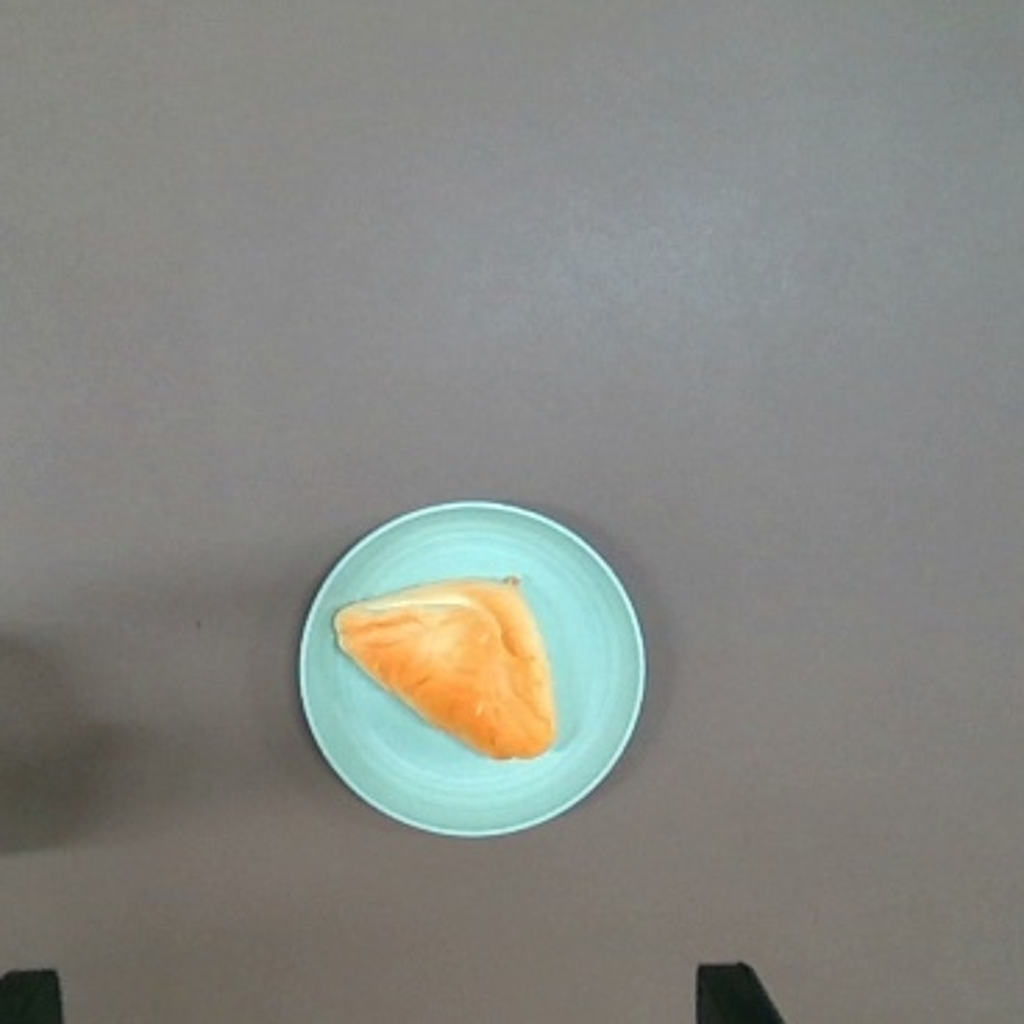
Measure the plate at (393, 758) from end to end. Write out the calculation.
Actual size ≈ 20.2 cm
Opposite edges: (309, 723), (634, 615)
Size in pixels = √((634 − 309)² + (723 − 615)²) = 342 px
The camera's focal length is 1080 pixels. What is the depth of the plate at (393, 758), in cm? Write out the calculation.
Distance = focal length × actual size / size in pixels = 1080 × 20.2 / 342 = 63.8 cm
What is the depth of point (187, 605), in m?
0.64
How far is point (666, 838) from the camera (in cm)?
66.8
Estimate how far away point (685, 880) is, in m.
0.67
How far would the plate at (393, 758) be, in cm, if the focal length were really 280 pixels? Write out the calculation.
Distance = focal length × actual size / size in pixels = 280 × 20.2 / 342 = 16.5 cm
